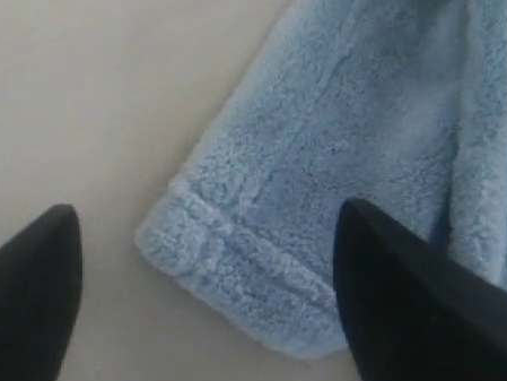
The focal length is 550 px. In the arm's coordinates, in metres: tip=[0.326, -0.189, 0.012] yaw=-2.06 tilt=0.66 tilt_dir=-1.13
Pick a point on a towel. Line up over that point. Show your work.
Towel: at (408, 88)
Going straight down, the gripper lands at: (174, 258)
Gap right in the image ≈ 0.077 m
Gap up in the image ≈ 0.050 m
Image right, in the arm's axes = (cos(yaw), sin(yaw)) = (cos(-2.06), sin(-2.06)) = (-0.470, -0.883)
Image up, in the arm's axes = (-sin(yaw), cos(yaw)) = (0.883, -0.470)
Move = gap right × image right + gap up × image up = 0.077 × (-0.470, -0.883) + 0.050 × (0.883, -0.470) = (0.008, -0.091) m
Goal = tip + move = (0.326, -0.189) + (0.008, -0.091) = (0.334, -0.280) m
Length of the move = √(0.008² + (-0.091)²) = 0.091 m
Lined up already (within 0.02 m)? 0.091 ≥ 0.02, so no
